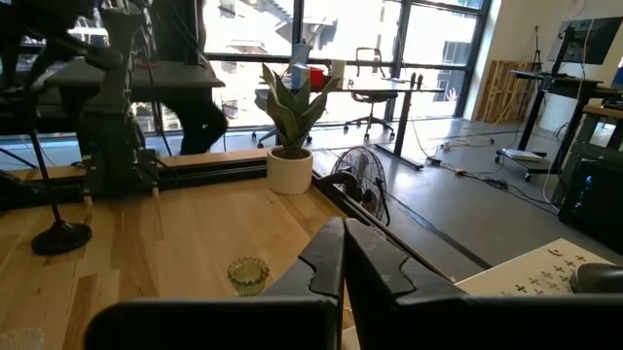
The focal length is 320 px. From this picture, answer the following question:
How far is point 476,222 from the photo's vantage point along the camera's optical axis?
2319 mm

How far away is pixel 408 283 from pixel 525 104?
6505 millimetres

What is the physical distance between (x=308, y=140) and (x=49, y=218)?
3.227 m

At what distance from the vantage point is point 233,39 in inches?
133.45

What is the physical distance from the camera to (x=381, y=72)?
4385 millimetres

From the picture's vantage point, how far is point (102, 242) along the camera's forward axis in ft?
1.478

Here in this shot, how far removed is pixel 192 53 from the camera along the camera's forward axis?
53.21 inches

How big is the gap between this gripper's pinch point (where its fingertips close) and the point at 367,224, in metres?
0.444

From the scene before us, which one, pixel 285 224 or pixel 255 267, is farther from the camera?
pixel 285 224

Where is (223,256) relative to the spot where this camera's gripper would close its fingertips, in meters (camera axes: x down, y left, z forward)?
(0.098, 0.146, 0.340)

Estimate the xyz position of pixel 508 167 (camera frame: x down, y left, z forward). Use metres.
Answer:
(-0.078, -2.070, 3.405)

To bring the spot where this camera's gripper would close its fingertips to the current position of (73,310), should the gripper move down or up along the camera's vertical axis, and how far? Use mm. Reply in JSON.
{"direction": "down", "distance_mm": 131}

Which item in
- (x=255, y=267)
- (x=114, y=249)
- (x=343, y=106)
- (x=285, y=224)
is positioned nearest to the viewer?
(x=255, y=267)

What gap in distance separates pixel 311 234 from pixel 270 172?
0.609 ft

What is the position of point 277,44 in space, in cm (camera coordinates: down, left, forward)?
(-148.4, 45.7, 356.6)

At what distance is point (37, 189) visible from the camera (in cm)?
52.2

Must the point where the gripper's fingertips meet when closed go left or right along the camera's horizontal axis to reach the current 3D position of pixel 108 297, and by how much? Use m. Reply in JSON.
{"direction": "left", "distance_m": 0.253}

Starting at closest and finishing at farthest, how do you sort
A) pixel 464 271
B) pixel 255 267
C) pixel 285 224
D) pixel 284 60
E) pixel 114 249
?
pixel 255 267 → pixel 114 249 → pixel 285 224 → pixel 464 271 → pixel 284 60

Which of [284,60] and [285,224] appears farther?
[284,60]

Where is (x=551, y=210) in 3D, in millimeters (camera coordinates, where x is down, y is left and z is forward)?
(294, -1919, 2569)

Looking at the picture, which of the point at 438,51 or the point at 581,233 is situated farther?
the point at 438,51

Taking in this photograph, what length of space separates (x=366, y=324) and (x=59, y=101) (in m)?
1.128

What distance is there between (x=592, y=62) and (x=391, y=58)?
2.250 m

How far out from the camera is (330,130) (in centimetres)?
412.2

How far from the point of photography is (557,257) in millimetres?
242

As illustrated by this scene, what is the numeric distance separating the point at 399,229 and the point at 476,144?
2.597m

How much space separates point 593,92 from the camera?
2.703 meters
